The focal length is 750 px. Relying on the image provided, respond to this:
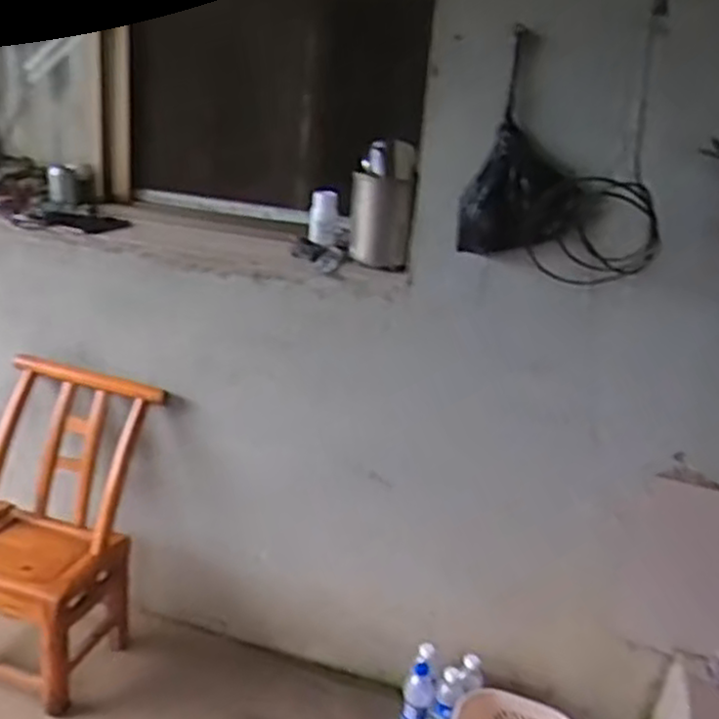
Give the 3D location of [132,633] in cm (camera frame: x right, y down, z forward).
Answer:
(-60.0, 72.3, 197.7)

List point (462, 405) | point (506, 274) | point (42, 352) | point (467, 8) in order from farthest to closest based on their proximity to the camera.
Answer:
point (42, 352) > point (462, 405) > point (506, 274) > point (467, 8)

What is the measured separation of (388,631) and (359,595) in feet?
0.386

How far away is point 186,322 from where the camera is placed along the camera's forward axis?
180.1 centimetres

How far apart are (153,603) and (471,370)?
1082mm

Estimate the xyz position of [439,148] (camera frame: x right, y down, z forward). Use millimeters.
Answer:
(164, -436, 1544)

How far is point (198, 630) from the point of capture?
2.020 metres

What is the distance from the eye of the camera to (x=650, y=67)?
1.256 m

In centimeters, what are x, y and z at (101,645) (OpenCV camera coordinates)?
(-68.3, 75.5, 198.0)

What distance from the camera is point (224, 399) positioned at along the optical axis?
6.084 feet

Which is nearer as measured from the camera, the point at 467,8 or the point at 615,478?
the point at 467,8

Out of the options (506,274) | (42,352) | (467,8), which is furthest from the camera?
(42,352)

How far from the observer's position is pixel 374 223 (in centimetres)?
166.1

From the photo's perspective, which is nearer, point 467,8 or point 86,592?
point 467,8

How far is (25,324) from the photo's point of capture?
1953mm

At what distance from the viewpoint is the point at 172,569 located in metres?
2.007

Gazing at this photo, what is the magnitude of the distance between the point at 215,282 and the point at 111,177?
54.5 cm

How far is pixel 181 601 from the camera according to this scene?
202.9cm

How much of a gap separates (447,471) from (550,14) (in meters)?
1.004

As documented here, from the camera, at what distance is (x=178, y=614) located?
2043 mm

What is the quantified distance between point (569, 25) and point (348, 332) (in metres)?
0.765

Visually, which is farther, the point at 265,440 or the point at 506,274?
the point at 265,440

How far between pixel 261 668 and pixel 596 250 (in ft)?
4.482
